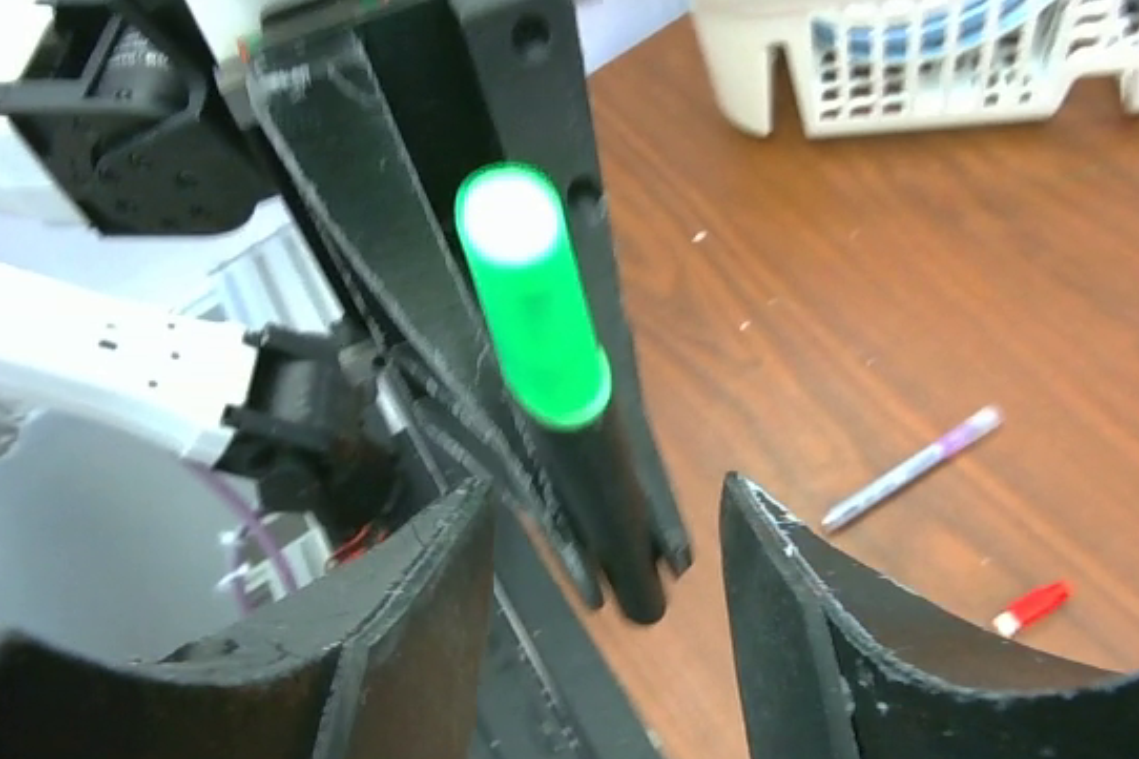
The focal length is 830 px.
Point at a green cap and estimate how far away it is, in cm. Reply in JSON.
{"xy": [507, 204], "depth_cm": 12.1}
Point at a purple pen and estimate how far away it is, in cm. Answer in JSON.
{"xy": [961, 436], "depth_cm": 47.3}
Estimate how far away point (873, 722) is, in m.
0.065
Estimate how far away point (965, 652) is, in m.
0.073
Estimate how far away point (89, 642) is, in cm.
55.9
